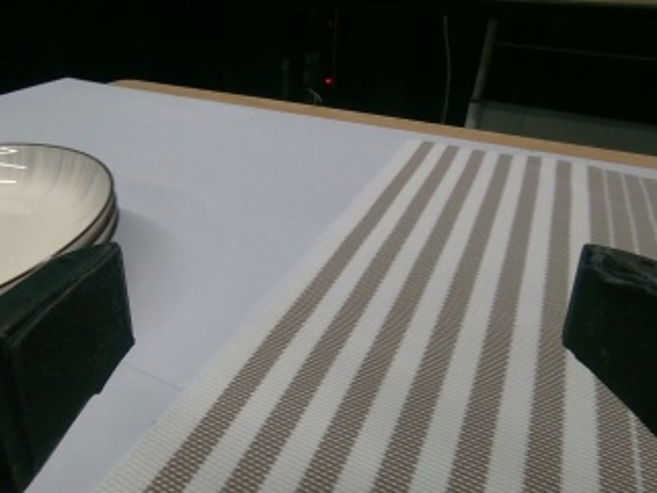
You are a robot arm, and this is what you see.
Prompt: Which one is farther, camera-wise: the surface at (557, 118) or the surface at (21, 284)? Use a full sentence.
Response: Comparing how far the surface at (557, 118) and the surface at (21, 284) are from the camera, the farther is the surface at (557, 118).

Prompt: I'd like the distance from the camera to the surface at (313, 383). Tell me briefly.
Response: The surface at (313, 383) appears at a camera distance of 18.4cm.

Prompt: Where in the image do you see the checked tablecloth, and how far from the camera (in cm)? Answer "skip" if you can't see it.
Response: skip

